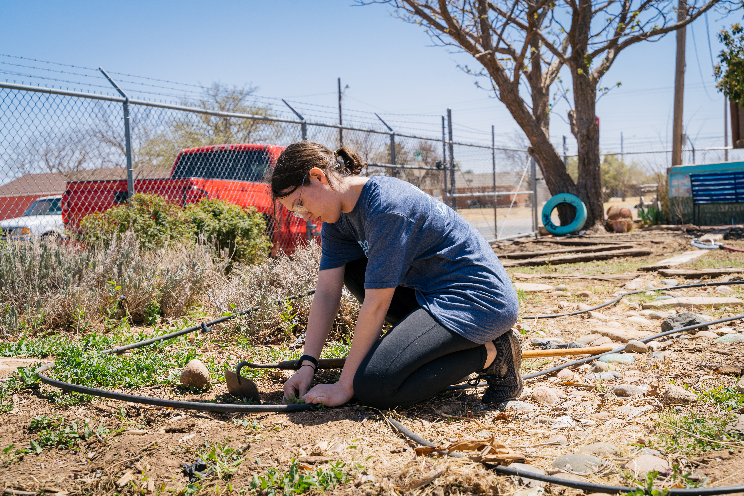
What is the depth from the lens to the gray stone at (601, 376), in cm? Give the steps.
Edges: (584, 379), (621, 374)
Actual size across the view ≈ 19.0 cm
Apparent size = √((621 − 584)² + (379 − 374)²) = 37 px
Focal length ≈ 530 px
Depth = focal length × actual size ÷ apparent size = 530 × 19.0 ÷ 37 = 272.2 cm
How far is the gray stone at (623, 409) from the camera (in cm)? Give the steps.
Edges: (614, 411), (636, 407)
Actual size across the view ≈ 9.5 cm
Apparent size = √((636 − 614)² + (411 − 407)²) = 22 px
Depth = focal length × actual size ÷ apparent size = 530 × 9.5 ÷ 22 = 228.9 cm
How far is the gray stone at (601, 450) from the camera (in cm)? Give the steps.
Edges: (579, 450), (619, 450)
Actual size across the view ≈ 13.7 cm
Apparent size = 619 − 579 = 40 px
Depth = focal length × actual size ÷ apparent size = 530 × 13.7 ÷ 40 = 181.5 cm
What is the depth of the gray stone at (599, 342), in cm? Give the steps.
Edges: (590, 344), (612, 340)
Actual size across the view ≈ 13.9 cm
Apparent size = √((612 − 590)² + (344 − 340)²) = 22 px
Depth = focal length × actual size ÷ apparent size = 530 × 13.9 ÷ 22 = 334.9 cm
